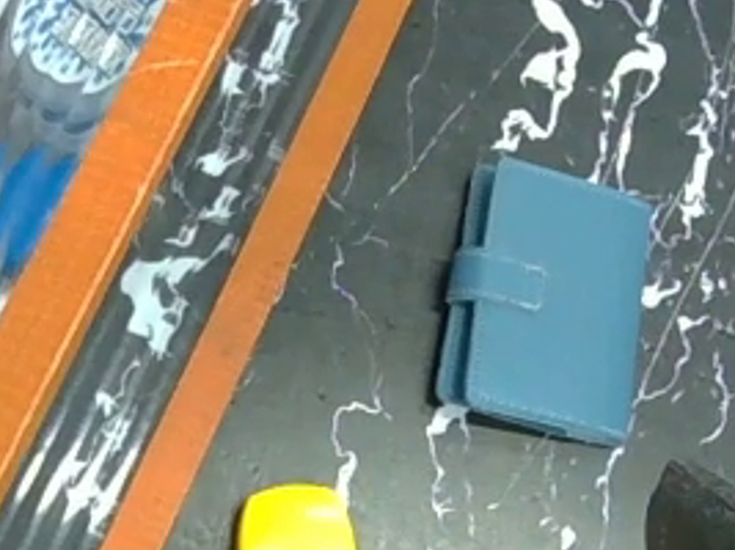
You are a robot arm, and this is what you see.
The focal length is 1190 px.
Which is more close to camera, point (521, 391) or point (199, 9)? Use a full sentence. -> From the camera's viewpoint, the closer of point (521, 391) and point (199, 9) is point (199, 9).
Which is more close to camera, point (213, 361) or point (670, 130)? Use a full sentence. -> From the camera's viewpoint, the closer of point (213, 361) and point (670, 130) is point (213, 361).
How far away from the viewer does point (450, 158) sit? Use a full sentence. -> Along the camera's viewing axis, point (450, 158) is 508 millimeters out.
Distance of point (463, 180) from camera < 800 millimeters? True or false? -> True.
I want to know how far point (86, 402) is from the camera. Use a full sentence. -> The scene depth at point (86, 402) is 447 millimeters.
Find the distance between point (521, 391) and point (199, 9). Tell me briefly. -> Straight-line distance, point (521, 391) to point (199, 9): 235 millimeters.
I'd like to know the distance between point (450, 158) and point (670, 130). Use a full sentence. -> Taking depth into account, point (450, 158) and point (670, 130) are 102 millimeters apart.
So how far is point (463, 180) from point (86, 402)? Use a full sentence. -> The real-world distance between point (463, 180) and point (86, 402) is approximately 181 millimeters.
